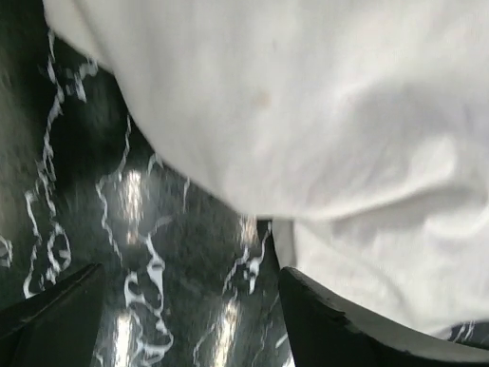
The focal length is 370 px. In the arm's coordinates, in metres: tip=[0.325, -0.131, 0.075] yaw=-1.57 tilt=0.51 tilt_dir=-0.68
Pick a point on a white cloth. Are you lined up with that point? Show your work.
White cloth: pixel (340, 118)
Going straight down, the gripper lands at: (153, 212)
Offset right in the image: about 0.087 m
Offset up in the image: about 0.053 m
Image right, in the arm's axes = (cos(yaw), sin(yaw)) = (cos(-1.57), sin(-1.57)) = (0.001, -1.000)
Image up, in the arm's axes = (-sin(yaw), cos(yaw)) = (1.000, 0.001)
Move = offset right * image right + offset up * image up = 0.087 * (0.001, -1.000) + 0.053 * (1.000, 0.001) = (0.053, -0.087) m
Target = tip + move = (0.325, -0.131) + (0.053, -0.087) = (0.378, -0.218) m
Distance to move = sqrt(0.053^2 + (-0.087)^2) = 0.102 m
Lined up (within 0.02 m)? 0.102 >= 0.02, so no
